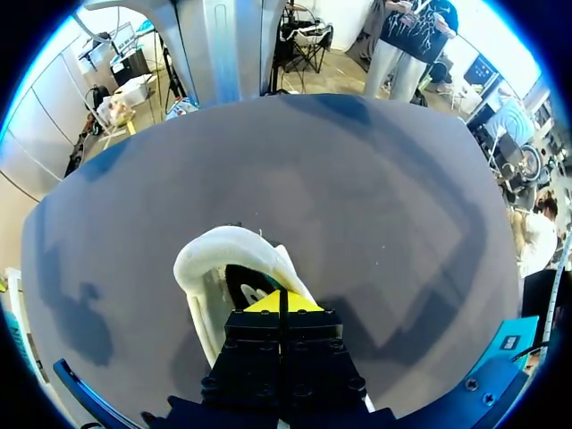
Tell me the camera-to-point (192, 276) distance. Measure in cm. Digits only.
9.1
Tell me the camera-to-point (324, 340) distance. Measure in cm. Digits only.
7.0
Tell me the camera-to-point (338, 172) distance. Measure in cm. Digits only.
23.2
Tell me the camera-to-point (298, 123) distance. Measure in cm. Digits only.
25.5
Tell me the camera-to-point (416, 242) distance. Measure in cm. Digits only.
21.2
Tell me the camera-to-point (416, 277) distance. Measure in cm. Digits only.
19.6
